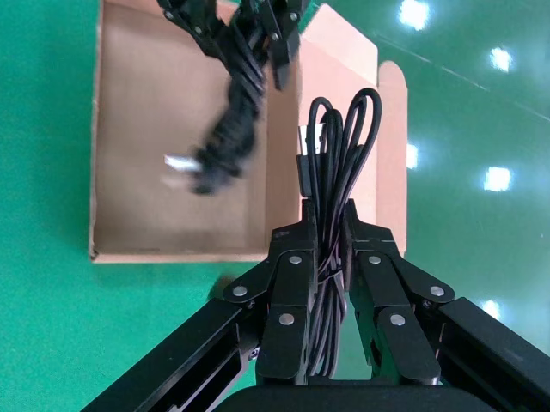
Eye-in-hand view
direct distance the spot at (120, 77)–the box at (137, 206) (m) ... 0.118
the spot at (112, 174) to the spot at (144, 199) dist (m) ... 0.035
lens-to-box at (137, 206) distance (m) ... 0.353
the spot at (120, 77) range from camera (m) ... 0.353
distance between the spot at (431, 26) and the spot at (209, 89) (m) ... 0.402
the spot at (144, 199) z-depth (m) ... 0.357
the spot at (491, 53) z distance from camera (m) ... 0.652
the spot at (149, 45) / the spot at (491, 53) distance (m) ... 0.603
